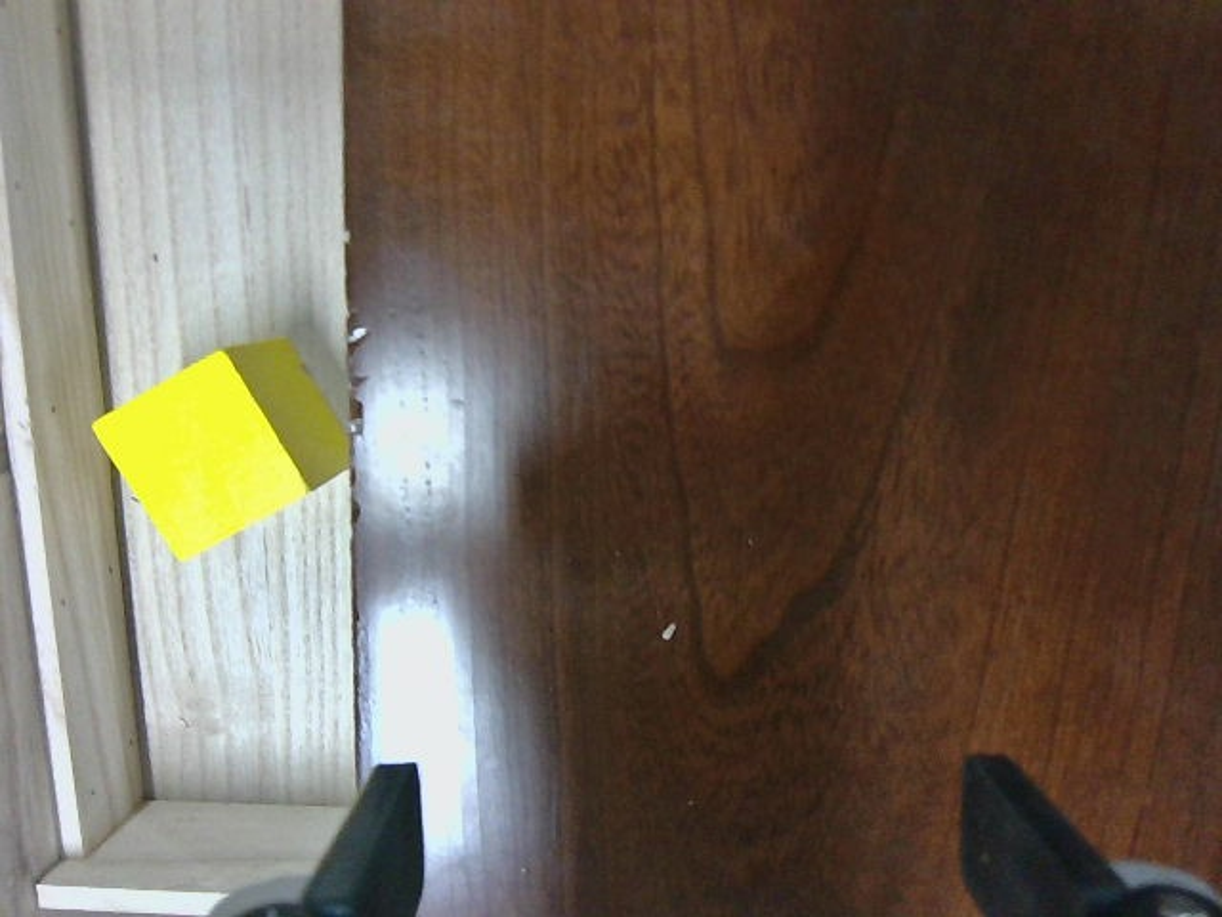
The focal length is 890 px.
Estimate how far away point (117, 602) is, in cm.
32.4
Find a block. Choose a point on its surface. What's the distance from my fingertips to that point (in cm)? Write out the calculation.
Where the fingertips would meet: at (684, 779), depth ≈ 16.0 cm
Block: at (235, 438), depth ≈ 26.4 cm
Ahead = object depth - fingertip depth = 26.4 - 16.0 = 10.4 cm
Right of the fingertips ≈ -12.6 cm
Down from the fingertips ≈ -6.5 cm
Total distance = √(ahead² + right² + down²) = √(10.4² + (-12.6)² + (-6.5)²) = 17.6 cm
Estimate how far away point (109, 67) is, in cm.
28.9
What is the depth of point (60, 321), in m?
0.29
